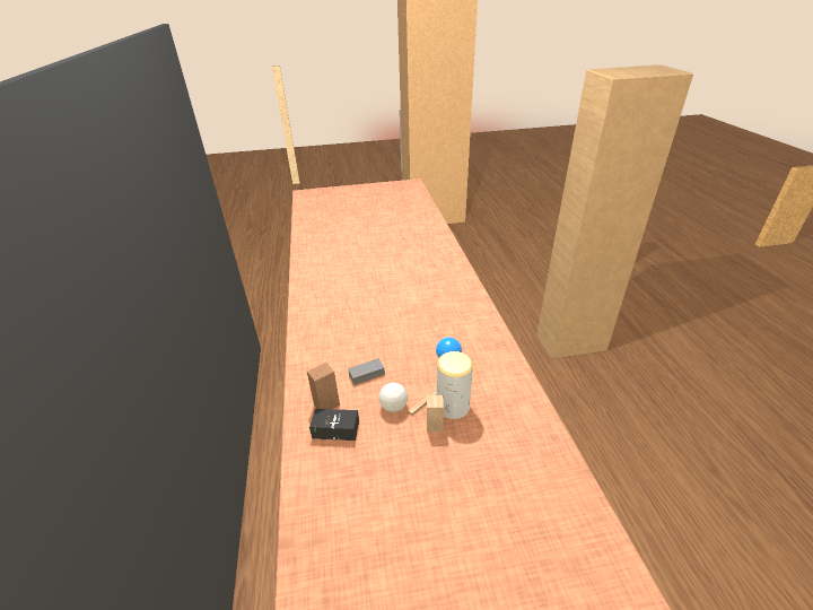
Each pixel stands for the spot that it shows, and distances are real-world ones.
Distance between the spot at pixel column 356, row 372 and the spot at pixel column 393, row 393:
12.8 centimetres
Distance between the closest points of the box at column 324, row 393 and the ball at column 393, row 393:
8.0 centimetres
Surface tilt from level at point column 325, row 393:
90°
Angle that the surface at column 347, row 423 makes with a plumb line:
88°
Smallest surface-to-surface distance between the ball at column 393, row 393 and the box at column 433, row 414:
4.3 centimetres
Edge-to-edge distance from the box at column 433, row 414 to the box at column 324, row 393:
17.7 centimetres
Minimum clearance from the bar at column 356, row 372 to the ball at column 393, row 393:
6.4 centimetres
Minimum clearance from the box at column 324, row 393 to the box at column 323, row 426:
1.1 centimetres
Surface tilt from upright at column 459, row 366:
89°
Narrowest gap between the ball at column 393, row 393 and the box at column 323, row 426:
4.7 centimetres
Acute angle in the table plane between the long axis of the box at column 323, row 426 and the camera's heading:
85°
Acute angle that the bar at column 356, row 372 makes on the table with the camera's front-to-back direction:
66°
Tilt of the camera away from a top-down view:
54°
